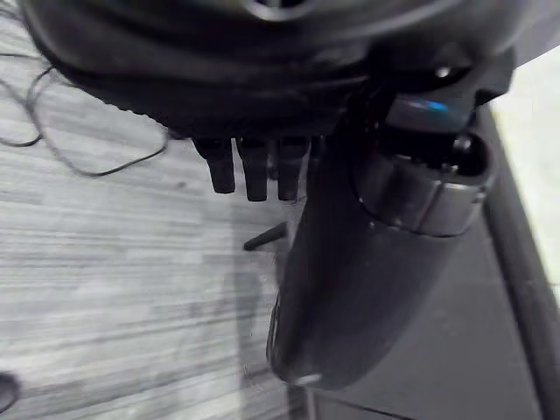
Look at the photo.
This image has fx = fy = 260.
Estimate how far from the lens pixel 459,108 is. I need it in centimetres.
4.8 centimetres
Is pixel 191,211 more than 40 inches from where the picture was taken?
no
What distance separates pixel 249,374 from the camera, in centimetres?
68.9 centimetres
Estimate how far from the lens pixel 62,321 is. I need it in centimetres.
49.8 centimetres
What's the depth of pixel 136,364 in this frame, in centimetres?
54.8 centimetres
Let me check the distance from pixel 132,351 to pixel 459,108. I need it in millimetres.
684 millimetres
